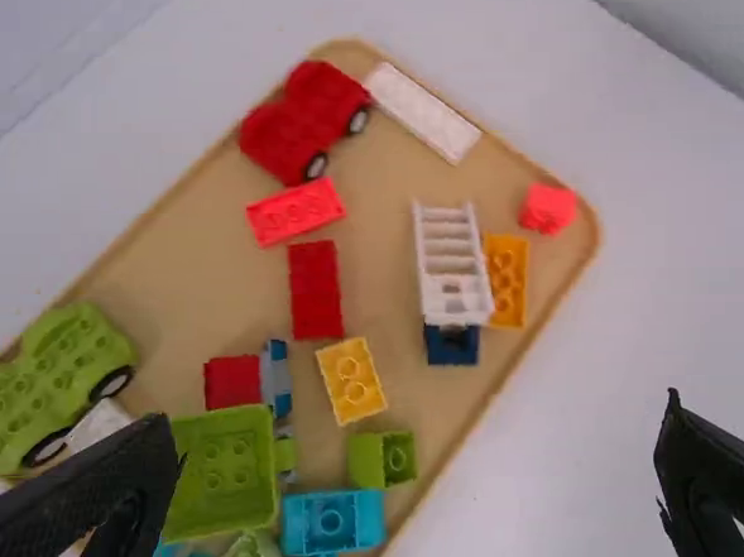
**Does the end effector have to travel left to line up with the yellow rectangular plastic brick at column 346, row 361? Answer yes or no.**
yes

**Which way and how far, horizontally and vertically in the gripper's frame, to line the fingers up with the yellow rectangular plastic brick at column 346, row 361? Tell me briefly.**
Go 4.4 centimetres to the left and 12.3 centimetres down.

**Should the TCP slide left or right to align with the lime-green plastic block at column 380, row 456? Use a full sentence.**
For alignment with the lime-green plastic block at column 380, row 456, the direction of travel is left.

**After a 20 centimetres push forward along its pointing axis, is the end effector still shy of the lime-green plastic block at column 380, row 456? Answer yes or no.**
no

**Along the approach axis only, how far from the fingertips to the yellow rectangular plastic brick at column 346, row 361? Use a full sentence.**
The yellow rectangular plastic brick at column 346, row 361 lies ahead of the gripper tips, along the gripper axis, by 18.1 centimetres.

